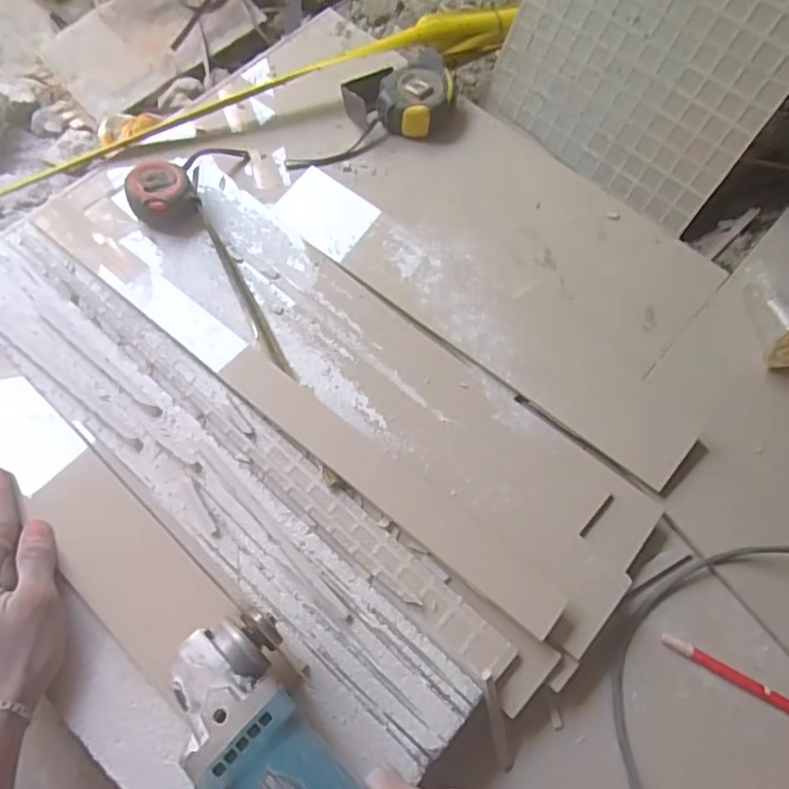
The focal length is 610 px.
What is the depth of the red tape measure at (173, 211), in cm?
56.3
